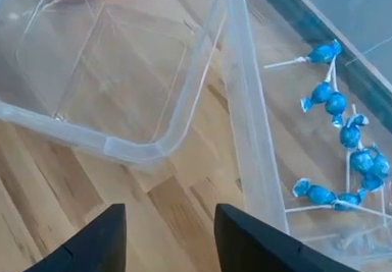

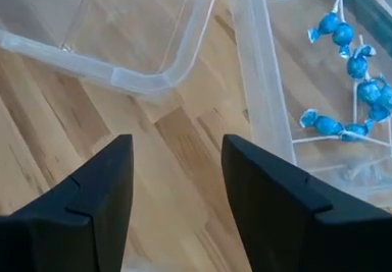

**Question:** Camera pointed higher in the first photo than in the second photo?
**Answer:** Yes

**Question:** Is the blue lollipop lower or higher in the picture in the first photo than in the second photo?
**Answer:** Lower

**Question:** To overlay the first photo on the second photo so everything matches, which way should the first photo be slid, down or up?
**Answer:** Up

